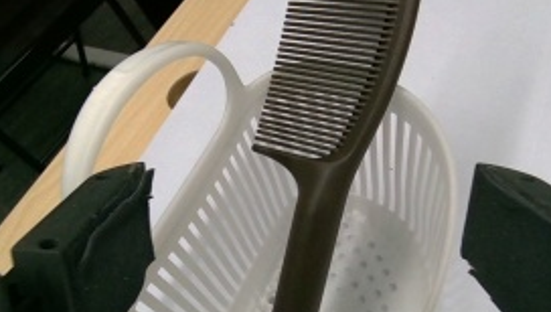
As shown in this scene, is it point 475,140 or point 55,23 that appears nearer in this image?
point 475,140

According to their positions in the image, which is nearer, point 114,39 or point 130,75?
point 130,75

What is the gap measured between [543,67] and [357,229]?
0.534 feet

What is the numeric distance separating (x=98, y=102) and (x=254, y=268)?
0.121 m

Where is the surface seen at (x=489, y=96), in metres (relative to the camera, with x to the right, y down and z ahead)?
(0.132, -0.037, 0.273)

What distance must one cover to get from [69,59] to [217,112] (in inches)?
59.27

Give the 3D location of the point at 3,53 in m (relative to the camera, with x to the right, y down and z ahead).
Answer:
(-0.549, -0.205, 0.902)

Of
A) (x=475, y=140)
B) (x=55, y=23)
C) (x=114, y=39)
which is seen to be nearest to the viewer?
(x=475, y=140)

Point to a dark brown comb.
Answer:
(325, 165)

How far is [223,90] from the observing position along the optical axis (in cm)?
33.2

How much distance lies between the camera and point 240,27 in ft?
1.238

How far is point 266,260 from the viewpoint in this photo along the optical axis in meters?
0.217

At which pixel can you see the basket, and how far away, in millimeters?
[400, 252], 214 millimeters

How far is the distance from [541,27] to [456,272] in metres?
0.190

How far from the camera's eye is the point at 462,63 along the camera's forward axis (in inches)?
11.59

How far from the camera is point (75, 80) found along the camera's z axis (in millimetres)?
1537

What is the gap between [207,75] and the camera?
13.66 inches

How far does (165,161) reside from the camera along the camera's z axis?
302 mm

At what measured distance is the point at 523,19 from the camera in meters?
0.307
